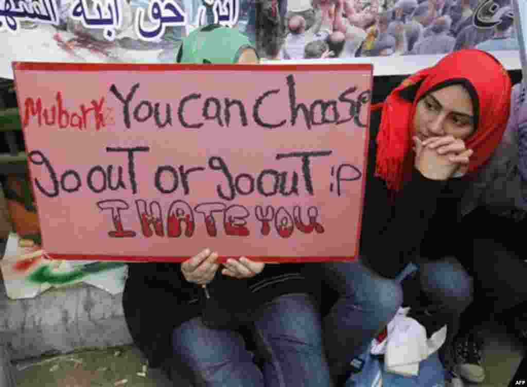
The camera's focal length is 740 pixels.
Give me the range from the camera to the surface at <80, 137>. about 1.40 metres
Distance, the surface at <16, 157> to the sneaker located at <469, 358>? about 1.36 metres
So how far away from us is the sneaker located at <469, 358> in this picture? about 2.02 metres
Estimate the camera's range to the surface at <16, 157>. about 2.07 metres
What is the distance between the camera and the surface at <496, 225>? about 1.92 metres
Can you tell how far the surface at <25, 231> is from the camera? about 2.17 metres
